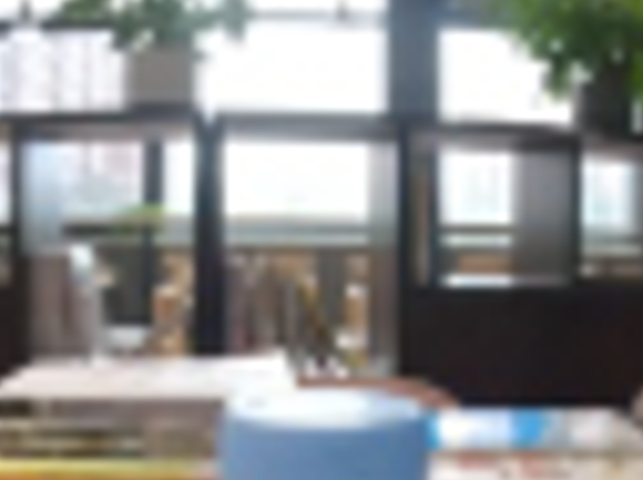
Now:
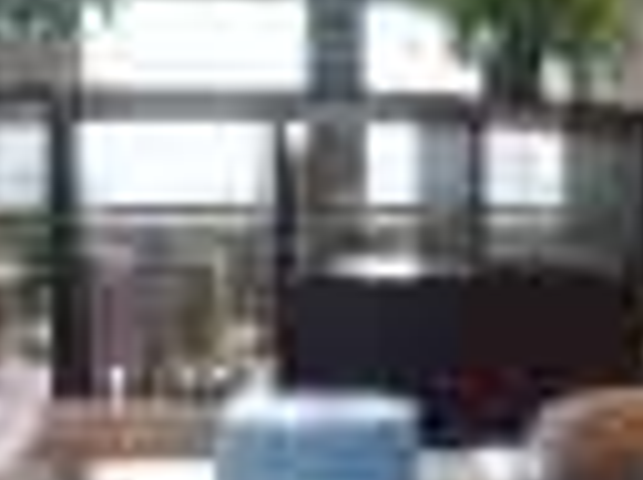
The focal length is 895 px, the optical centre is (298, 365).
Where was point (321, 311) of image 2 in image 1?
[436, 318]
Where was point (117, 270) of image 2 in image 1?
[250, 276]
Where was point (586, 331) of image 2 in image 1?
out of view
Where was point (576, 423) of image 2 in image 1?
out of view
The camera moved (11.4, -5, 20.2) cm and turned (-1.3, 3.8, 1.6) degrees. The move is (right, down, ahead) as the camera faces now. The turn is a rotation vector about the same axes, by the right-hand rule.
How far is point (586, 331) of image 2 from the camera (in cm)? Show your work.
In image 1: out of view, so can't triangulate
Depth by eye ≈ 169.9 cm
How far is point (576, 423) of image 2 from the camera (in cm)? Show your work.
In image 1: out of view, so can't triangulate
Depth by eye ≈ 87.7 cm
